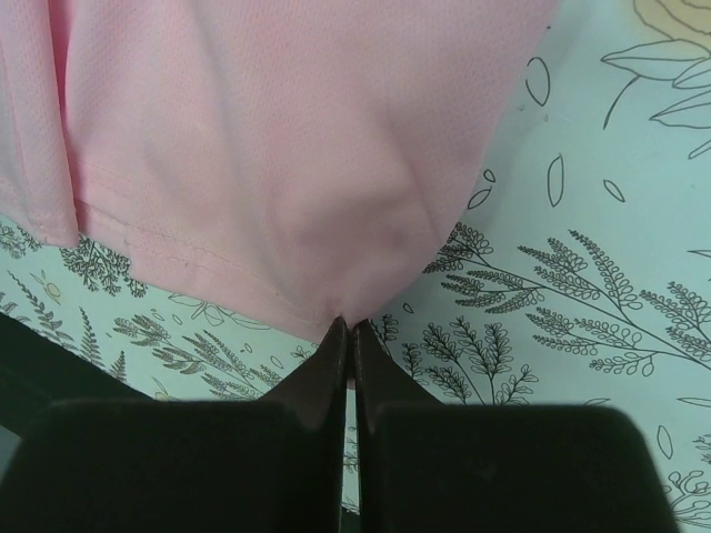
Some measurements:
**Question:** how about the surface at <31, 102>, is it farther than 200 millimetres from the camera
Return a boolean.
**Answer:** false

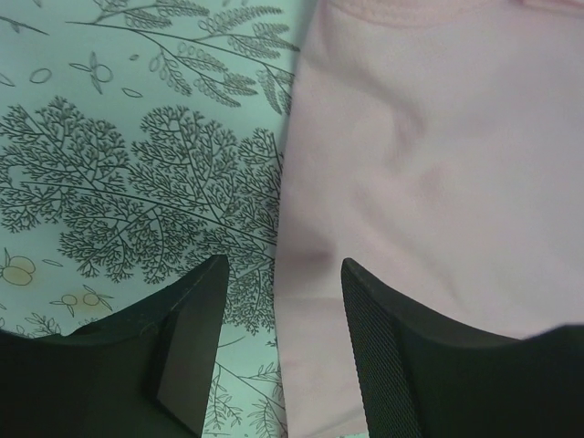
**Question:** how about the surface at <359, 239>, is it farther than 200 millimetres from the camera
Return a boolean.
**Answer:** false

